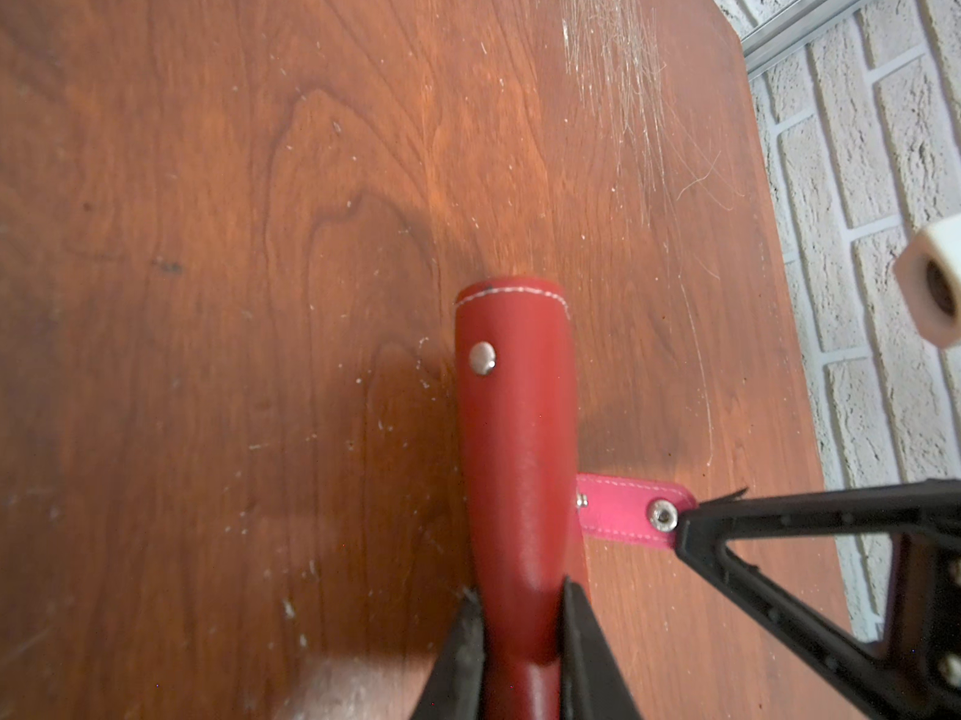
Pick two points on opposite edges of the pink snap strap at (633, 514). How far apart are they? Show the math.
Physical size ≈ 2.1 cm
Edge pixels: (629, 543), (638, 480)
Size in the image = sqrt((638 - 629)^2 + (543 - 480)^2) = 64 px
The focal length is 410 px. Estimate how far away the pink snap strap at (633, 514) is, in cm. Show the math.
Distance = focal length * physical size / size in the image = 410 * 2.1 / 64 = 13.5 cm
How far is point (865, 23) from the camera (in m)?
0.445
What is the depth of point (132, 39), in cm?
9.6
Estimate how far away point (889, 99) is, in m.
0.429
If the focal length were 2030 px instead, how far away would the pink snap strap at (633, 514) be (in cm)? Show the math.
Distance = focal length * physical size / size in the image = 2030 * 2.1 / 64 = 66.6 cm
